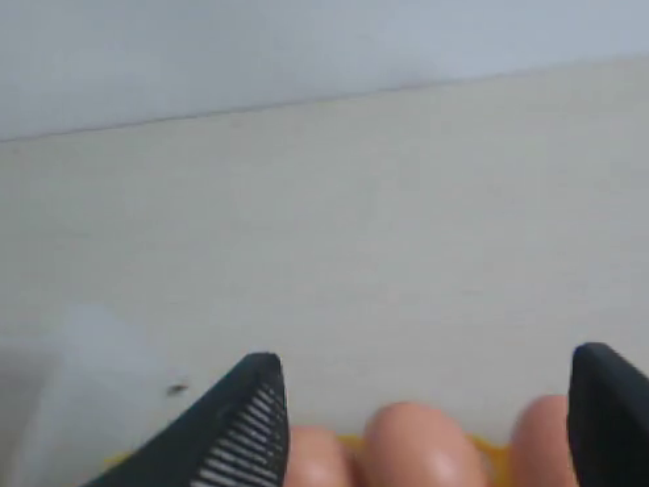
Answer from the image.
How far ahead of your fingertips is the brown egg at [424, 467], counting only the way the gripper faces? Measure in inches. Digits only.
2.8
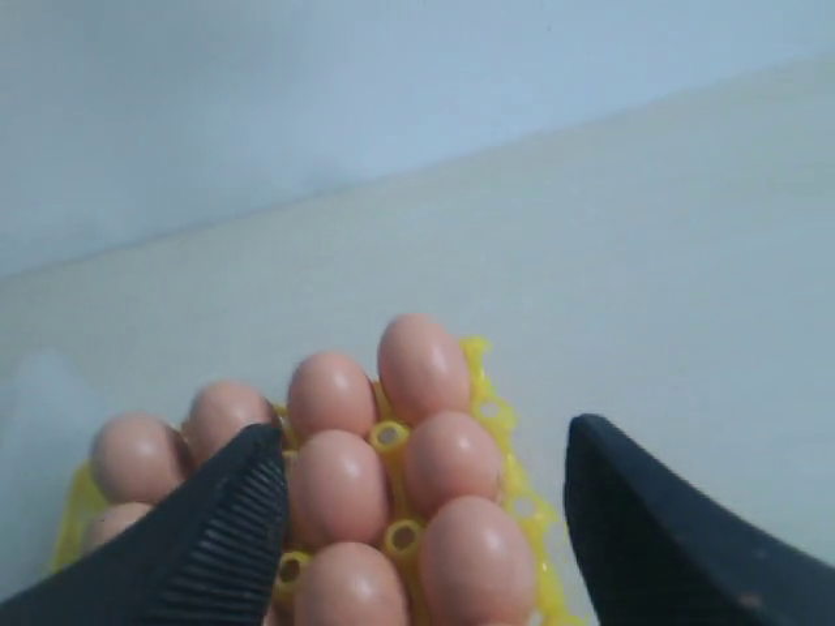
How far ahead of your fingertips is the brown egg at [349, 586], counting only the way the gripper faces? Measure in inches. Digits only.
2.8
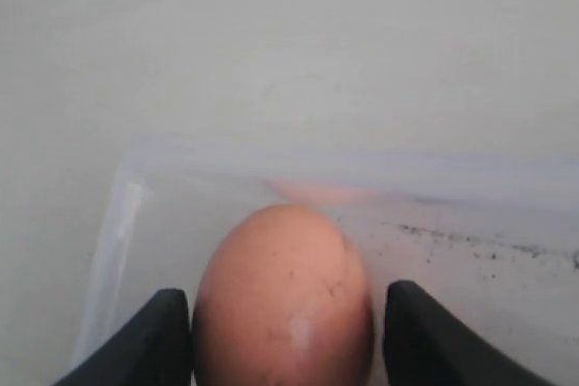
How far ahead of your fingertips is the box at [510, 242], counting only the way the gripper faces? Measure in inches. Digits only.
0.3
